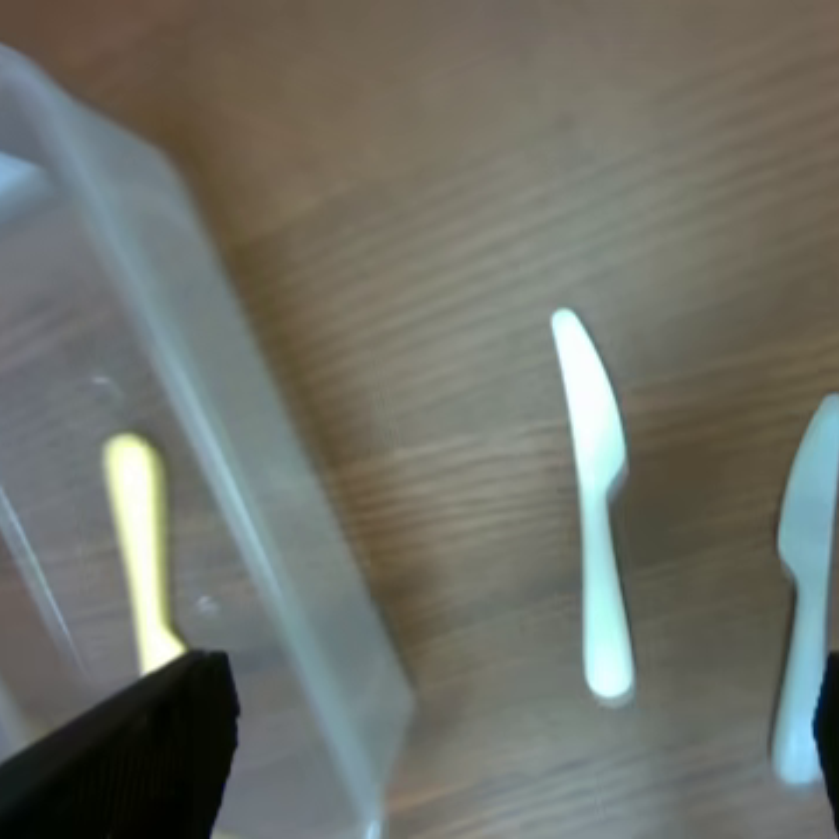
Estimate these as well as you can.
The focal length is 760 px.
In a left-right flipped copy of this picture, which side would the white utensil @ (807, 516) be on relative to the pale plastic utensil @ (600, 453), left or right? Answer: Left
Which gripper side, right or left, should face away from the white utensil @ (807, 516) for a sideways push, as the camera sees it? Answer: Left
